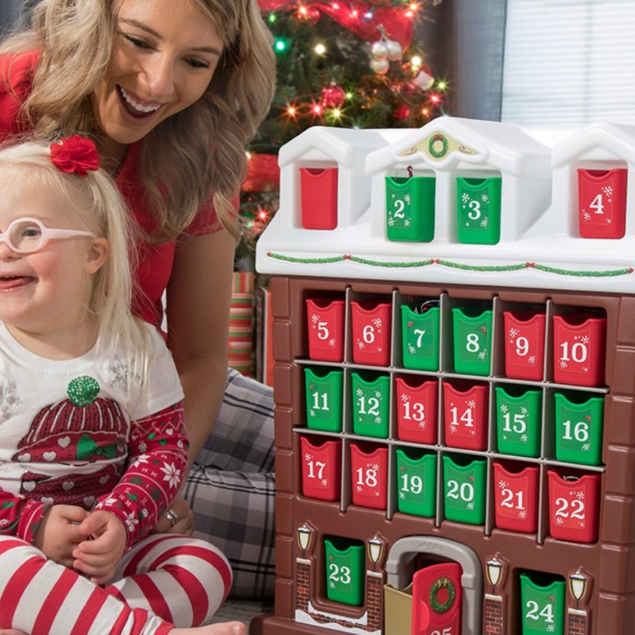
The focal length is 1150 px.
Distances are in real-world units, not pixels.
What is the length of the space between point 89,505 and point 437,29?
109 inches

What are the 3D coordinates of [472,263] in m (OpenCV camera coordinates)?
(0.15, -0.05, 1.12)

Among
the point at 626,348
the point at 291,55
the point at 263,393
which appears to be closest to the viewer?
the point at 626,348

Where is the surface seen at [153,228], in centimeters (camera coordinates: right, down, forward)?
(-21, -11, 145)

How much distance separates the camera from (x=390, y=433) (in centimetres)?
119

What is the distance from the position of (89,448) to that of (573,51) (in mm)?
2729

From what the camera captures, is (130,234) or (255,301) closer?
(130,234)

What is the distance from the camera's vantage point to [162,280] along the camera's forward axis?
149 cm

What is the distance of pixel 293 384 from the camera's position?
1244 mm

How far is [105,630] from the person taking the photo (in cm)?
115

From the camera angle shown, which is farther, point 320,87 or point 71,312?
point 320,87

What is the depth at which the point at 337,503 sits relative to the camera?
124cm

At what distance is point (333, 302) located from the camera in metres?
1.21

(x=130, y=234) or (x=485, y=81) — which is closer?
(x=130, y=234)

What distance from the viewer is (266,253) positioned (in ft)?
4.09

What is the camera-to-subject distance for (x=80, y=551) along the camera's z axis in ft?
3.80

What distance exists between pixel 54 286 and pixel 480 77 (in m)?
2.63

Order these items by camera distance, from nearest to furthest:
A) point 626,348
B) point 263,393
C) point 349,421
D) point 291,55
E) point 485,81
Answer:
point 626,348, point 349,421, point 263,393, point 291,55, point 485,81

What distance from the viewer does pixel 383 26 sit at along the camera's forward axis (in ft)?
9.81

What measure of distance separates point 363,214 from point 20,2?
2.12 m

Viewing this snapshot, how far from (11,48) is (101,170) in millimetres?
233

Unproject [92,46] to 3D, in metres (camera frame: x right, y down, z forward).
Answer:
(-0.25, -0.30, 1.30)

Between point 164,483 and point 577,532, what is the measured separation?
1.48ft
